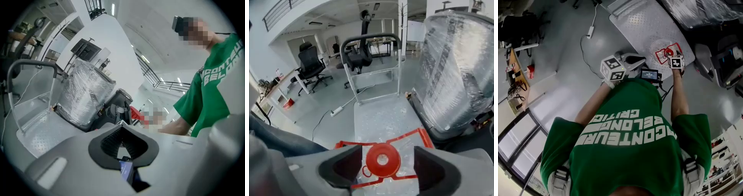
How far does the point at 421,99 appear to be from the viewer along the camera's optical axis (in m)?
0.664

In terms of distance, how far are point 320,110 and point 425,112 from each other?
1.581 meters

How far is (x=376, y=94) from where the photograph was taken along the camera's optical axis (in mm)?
1309

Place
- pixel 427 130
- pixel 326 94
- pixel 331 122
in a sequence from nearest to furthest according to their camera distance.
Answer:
1. pixel 427 130
2. pixel 331 122
3. pixel 326 94

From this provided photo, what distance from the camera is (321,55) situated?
366.0 centimetres

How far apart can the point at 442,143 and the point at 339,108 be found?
1404 mm

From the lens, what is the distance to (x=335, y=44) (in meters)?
4.340

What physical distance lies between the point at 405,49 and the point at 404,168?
127.46 inches

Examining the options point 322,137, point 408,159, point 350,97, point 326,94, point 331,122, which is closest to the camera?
point 408,159

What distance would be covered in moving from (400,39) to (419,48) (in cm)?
382.1

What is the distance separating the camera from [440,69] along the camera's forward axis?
1.263 ft

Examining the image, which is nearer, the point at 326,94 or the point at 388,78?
the point at 388,78

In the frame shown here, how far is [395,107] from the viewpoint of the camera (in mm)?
815

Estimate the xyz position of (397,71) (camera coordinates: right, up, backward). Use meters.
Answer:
(0.251, 0.270, -0.730)

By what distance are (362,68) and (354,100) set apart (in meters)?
1.296

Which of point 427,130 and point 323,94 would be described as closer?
point 427,130

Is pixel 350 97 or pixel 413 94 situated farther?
pixel 350 97

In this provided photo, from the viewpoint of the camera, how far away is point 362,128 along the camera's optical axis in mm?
715

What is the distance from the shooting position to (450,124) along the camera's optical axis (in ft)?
1.189

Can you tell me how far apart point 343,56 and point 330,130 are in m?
0.910

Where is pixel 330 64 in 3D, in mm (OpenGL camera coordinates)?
(-1942, 1580, -3525)

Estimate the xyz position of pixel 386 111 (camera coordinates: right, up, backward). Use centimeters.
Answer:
(15.6, -14.4, -79.4)

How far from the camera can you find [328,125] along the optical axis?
3.459 feet
